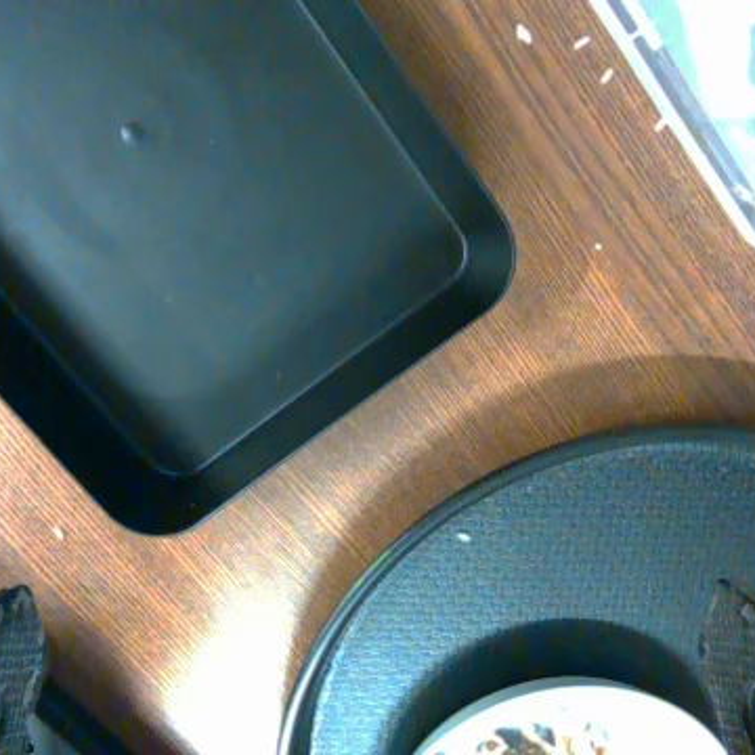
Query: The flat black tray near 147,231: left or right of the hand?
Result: left
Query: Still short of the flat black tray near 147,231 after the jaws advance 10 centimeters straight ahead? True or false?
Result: true
